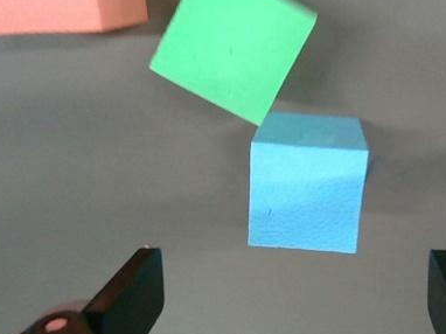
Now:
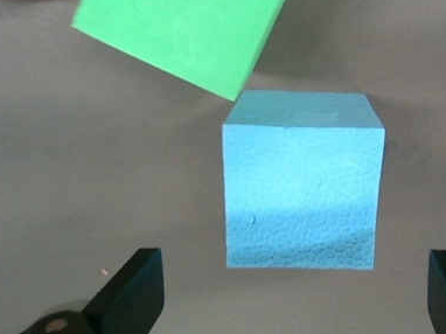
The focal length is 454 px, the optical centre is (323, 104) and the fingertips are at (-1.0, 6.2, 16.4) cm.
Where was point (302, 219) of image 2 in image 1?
[304, 213]
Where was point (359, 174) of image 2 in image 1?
[348, 182]
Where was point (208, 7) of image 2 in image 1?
[245, 59]
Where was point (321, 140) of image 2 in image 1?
[321, 157]
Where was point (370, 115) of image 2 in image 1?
[359, 138]
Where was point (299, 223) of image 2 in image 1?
[302, 216]
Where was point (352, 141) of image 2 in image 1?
[343, 159]
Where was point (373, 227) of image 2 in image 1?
[356, 221]
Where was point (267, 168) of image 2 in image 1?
[282, 175]
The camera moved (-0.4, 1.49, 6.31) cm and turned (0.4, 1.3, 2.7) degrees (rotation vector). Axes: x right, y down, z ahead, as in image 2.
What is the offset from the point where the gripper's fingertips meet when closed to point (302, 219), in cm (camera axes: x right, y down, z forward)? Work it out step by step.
Same point in image 1: (304, 213)
Lens distortion: small
Corrected for the turn = (304, 213) rotated by (-0.4, -1.3, -2.7) degrees = (299, 217)
Shift in x = 299 − 302 = -3 px, too small to triangulate
Depth by eye ≈ 17.2 cm
Right of the camera = (x − centre x) × depth ÷ focal length = (302 − 323) × 17.2 ÷ 454 = -0.8 cm
Down from the camera = (y − centre y) × depth ÷ focal length = (219 − 104) × 17.2 ÷ 454 = 4.4 cm
Offset = (right, down, depth) − fingertips = (-0.8, 4.4, 17.2) − (-1.0, 6.2, 16.4) = (0.2, -1.8, 0.8) cm
Would closing now pinch that exact spot? maybe
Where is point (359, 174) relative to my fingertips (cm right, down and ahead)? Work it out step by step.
Same point in image 1: (348, 182)
Lens distortion: small, but the parallax is too slight for a reliable depth
Depth by eye ≈ 16.9 cm
Right of the camera = (x − centre x) × depth ÷ focal length = (359 − 323) × 16.9 ÷ 454 = 1.3 cm
Down from the camera = (y − centre y) × depth ÷ focal length = (174 − 104) × 16.9 ÷ 454 = 2.6 cm
Offset = (right, down, depth) − fingertips = (1.3, 2.6, 16.9) − (-1.0, 6.2, 16.4) = (2.3, -3.6, 0.5) cm
Would closing now pinch that exact spot? no
